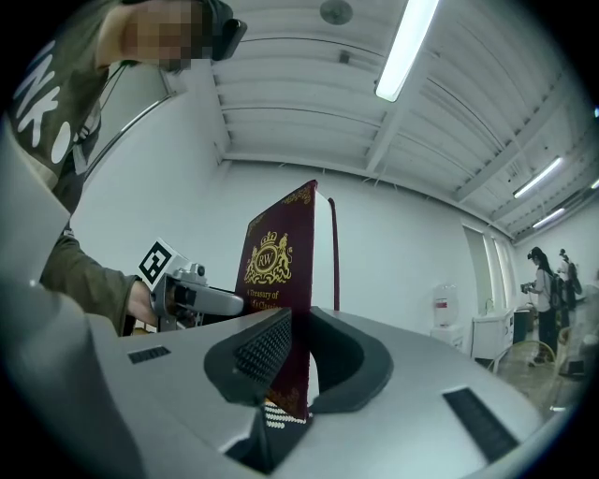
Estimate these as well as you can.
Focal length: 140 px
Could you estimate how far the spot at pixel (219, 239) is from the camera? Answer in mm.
Approximately 1307 mm.
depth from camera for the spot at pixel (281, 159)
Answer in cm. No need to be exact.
Maybe 161 cm.
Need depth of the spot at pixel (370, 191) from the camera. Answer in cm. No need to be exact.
Its depth is about 172 cm.
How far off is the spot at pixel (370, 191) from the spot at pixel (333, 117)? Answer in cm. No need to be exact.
About 102 cm.
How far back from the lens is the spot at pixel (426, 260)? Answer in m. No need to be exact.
About 1.41 m from the camera.
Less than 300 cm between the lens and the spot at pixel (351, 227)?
Yes.
